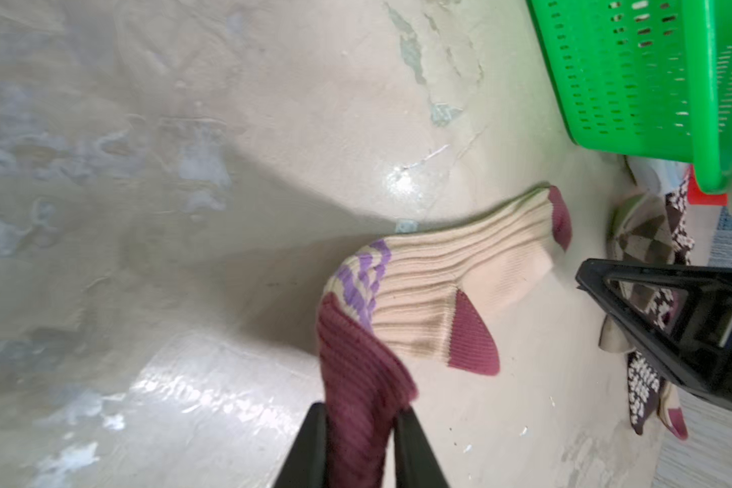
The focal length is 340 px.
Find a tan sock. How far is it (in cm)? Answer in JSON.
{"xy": [423, 286], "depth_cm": 20.0}
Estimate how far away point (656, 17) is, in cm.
18.4
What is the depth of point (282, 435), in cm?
15.9
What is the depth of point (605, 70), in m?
0.227
